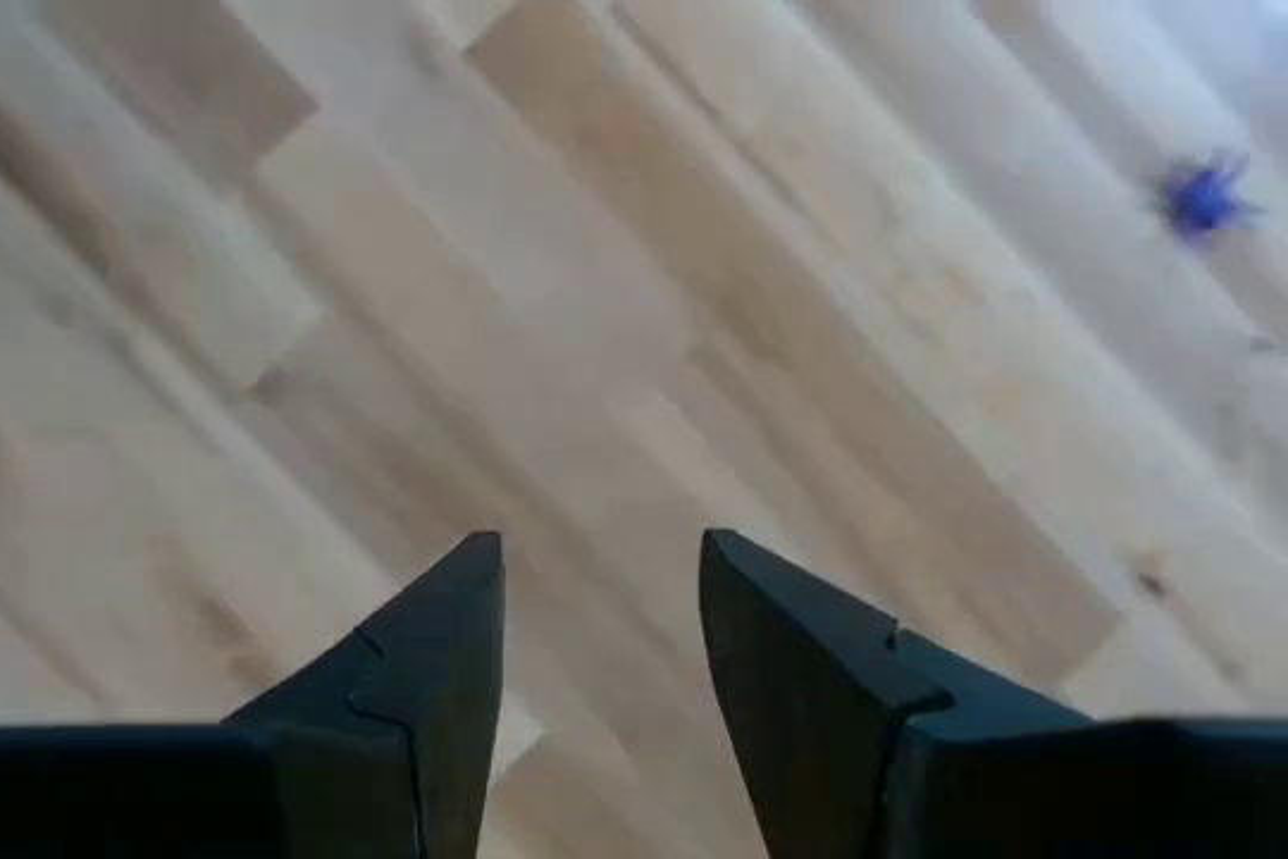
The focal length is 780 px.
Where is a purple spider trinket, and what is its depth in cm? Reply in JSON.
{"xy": [1205, 211], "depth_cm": 26.0}
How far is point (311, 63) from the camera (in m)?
0.243
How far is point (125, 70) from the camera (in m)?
0.240
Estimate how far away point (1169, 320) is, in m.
0.260
